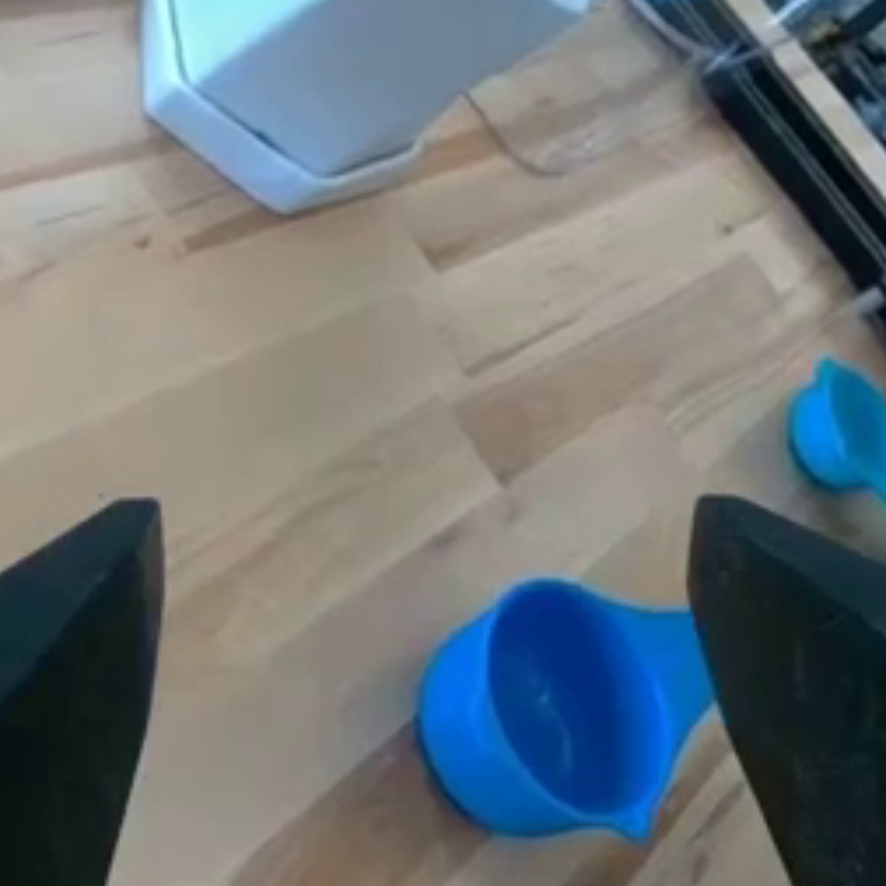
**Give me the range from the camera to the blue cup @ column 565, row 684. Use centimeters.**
Around 39.1 cm

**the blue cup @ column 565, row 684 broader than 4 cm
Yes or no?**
Yes

